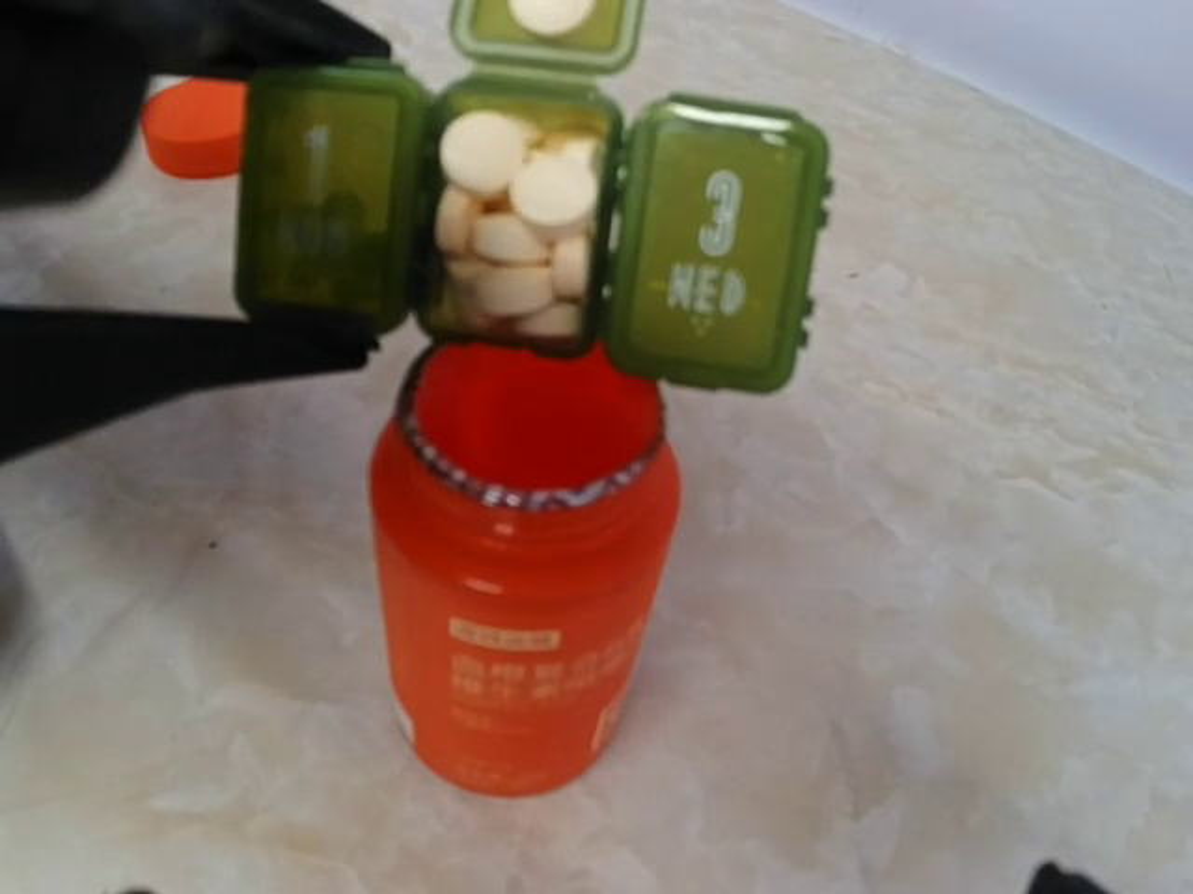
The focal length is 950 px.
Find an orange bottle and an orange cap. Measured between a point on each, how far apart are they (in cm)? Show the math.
Orange bottle: pixel (528, 474), depth: about 13.8 cm
Orange cap: pixel (192, 121), depth: about 33.9 cm
Gap in the image plane: about 19.2 cm
Depth gap = 33.9 - 13.8 = 20.1 cm
Distance = sqrt(gap in the image plane^2 + depth gap^2) = sqrt(19.2^2 + 20.1^2) = 27.8 cm
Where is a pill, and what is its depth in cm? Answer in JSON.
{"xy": [504, 241], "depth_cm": 13.7}
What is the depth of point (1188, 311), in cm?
36.6
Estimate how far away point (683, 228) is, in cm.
13.4
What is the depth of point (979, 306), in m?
0.347
